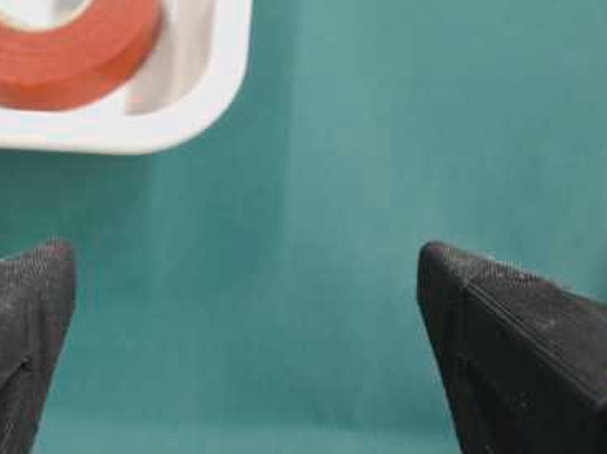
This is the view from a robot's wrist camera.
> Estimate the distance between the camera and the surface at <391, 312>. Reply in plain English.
I'd say 0.302 m.
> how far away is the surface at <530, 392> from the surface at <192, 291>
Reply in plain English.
Just about 0.191 m.
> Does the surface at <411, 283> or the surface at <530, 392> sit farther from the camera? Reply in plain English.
The surface at <411, 283> is the more distant one.
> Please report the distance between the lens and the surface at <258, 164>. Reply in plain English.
Its depth is about 0.321 m.
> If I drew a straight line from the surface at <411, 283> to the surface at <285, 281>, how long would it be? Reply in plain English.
The distance is about 0.036 m.
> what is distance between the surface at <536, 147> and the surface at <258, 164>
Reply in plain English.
Just about 0.085 m.
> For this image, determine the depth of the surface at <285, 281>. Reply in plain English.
The surface at <285, 281> sits about 0.305 m away.
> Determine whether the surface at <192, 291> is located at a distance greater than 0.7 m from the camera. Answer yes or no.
No.
